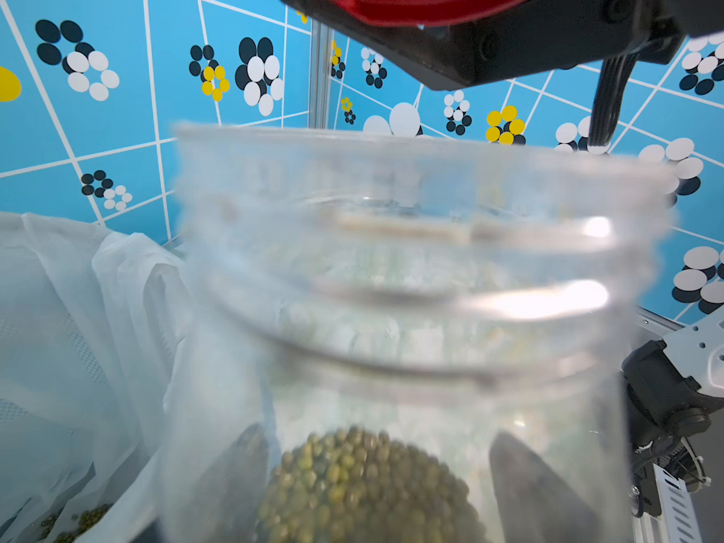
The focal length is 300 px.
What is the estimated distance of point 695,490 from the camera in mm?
394

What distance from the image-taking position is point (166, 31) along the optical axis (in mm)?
434

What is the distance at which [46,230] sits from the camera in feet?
0.599

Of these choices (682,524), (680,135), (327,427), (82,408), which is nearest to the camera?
(327,427)

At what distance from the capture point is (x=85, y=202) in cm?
44.7

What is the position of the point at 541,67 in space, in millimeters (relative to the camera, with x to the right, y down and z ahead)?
(61, -65, 97)

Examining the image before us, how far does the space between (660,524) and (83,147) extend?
85.2 cm

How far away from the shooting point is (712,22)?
53mm

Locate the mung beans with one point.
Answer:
[363,483]

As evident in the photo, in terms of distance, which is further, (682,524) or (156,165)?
(156,165)

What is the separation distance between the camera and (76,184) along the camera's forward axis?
42.8cm

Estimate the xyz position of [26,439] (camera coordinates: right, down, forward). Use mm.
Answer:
(-267, 124, 262)

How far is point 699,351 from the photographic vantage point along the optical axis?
1.073 feet

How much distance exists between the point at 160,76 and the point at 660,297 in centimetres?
97.5

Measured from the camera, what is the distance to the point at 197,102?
20.55 inches

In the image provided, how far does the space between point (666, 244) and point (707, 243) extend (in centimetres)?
5.4

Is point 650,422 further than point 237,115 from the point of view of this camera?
No

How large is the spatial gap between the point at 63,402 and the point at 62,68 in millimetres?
359
